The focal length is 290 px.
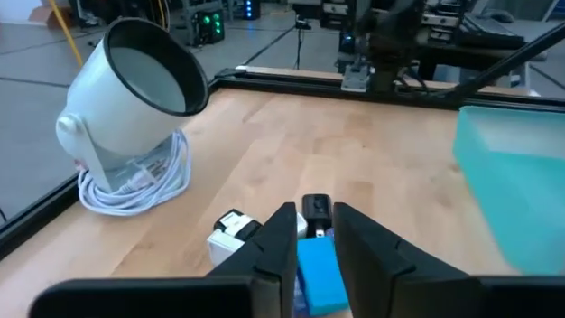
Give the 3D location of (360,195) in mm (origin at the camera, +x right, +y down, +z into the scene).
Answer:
(98, 46, 364)

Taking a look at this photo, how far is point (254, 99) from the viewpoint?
0.620 metres

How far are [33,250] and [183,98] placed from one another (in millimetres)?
217

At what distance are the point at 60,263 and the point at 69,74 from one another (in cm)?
403.9

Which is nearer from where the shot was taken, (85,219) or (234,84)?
(85,219)

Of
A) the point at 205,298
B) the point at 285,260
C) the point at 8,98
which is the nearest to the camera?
the point at 205,298

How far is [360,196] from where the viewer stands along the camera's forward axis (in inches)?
14.25

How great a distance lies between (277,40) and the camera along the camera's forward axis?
466.7 cm

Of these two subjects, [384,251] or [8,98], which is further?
[8,98]

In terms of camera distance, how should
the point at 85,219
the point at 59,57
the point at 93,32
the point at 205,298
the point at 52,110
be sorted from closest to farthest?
the point at 205,298 < the point at 85,219 < the point at 52,110 < the point at 59,57 < the point at 93,32

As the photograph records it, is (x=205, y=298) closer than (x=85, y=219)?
Yes

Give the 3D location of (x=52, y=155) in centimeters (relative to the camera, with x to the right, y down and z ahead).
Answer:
(-157.2, -2.2, 200.1)

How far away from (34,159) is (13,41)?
4.016 metres

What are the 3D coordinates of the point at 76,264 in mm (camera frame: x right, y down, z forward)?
(-199, 101, 281)

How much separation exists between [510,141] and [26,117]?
326.2 centimetres

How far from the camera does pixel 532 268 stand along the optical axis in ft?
0.860

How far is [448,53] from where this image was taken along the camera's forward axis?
78.1cm

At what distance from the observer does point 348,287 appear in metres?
0.086

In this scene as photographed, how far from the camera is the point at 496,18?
1.018 meters

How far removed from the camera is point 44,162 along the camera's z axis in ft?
6.361

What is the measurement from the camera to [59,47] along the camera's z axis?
14.612 ft

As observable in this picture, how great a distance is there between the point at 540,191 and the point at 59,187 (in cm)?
60.0

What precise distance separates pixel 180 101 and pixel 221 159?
113 mm
